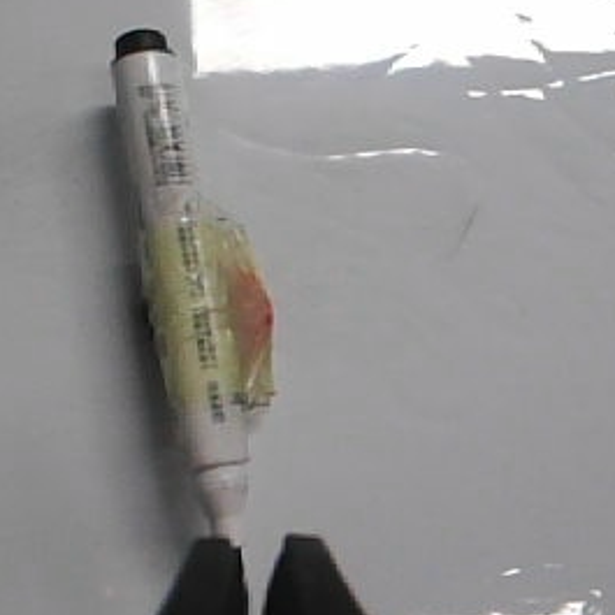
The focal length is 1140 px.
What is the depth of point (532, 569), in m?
0.28
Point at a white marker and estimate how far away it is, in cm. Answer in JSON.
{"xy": [200, 277], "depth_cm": 25.8}
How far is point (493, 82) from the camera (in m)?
0.30
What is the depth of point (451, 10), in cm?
30.7
